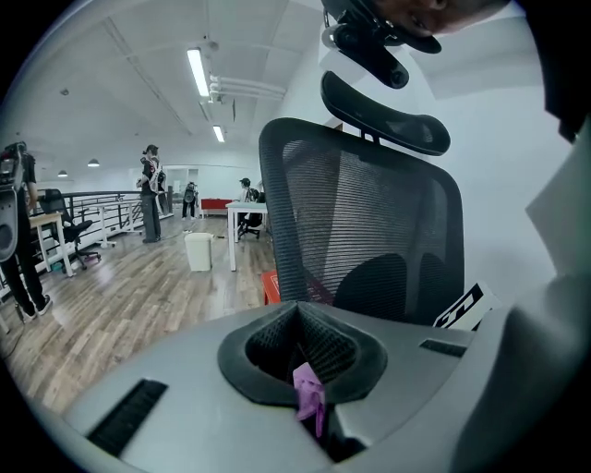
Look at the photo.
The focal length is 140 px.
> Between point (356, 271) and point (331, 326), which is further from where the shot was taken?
point (356, 271)
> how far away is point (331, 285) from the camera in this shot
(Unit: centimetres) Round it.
17
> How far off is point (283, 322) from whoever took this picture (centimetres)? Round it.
9
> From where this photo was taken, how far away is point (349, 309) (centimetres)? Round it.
17
